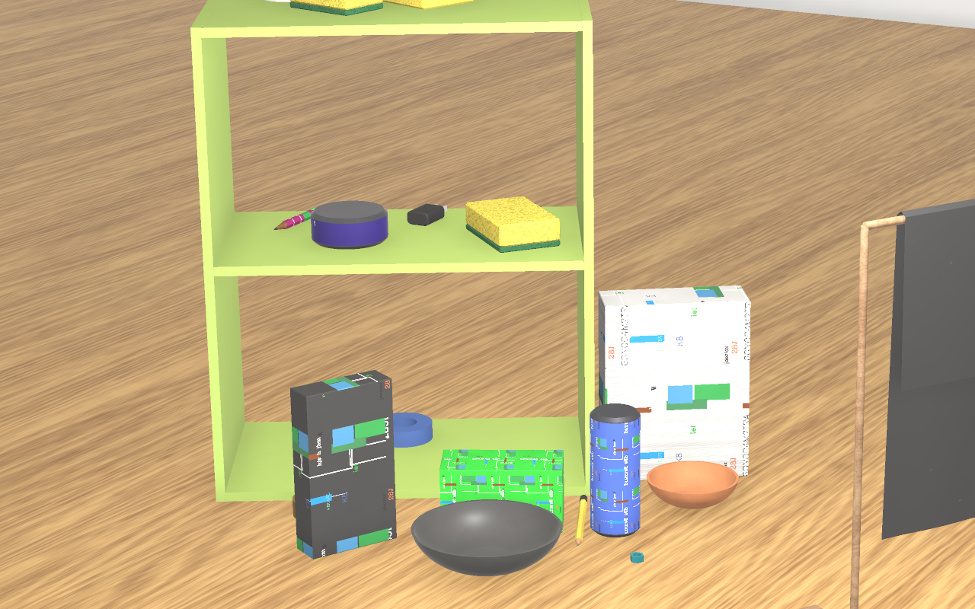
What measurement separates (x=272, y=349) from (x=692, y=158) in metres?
1.194

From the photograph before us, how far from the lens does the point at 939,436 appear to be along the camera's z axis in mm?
2301

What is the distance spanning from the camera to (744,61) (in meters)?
4.954

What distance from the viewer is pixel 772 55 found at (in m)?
5.001

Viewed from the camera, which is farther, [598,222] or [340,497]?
[598,222]

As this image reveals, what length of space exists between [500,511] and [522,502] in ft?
0.083

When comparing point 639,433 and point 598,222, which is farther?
point 598,222

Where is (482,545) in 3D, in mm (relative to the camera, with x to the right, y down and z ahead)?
(-5, 252, 2548)

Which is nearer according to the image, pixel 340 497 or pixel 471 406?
pixel 340 497

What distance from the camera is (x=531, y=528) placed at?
2550mm

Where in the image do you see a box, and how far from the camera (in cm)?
(343, 463), 252.2 cm

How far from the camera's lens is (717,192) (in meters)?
3.943

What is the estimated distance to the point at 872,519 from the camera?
2.608 meters

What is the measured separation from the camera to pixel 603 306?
2.677m

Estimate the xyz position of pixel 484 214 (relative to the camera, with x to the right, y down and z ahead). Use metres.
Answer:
(-0.004, -0.099, 2.682)

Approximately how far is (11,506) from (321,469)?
399 mm

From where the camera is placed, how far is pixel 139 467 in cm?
279.6

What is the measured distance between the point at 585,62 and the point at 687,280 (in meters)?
0.971
